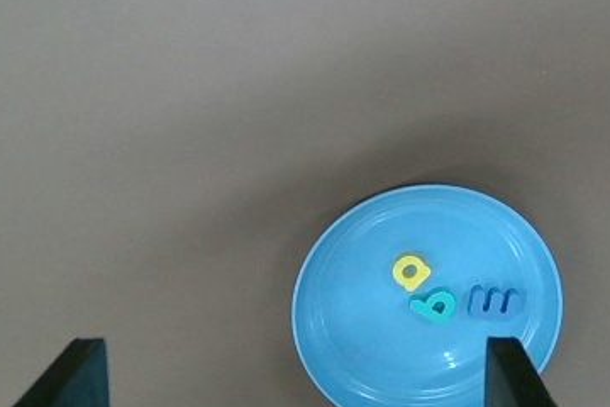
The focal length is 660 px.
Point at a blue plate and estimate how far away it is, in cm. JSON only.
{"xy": [426, 272], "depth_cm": 48.3}
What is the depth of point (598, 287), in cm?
50.1
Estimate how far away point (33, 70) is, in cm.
46.0
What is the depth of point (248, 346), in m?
0.50
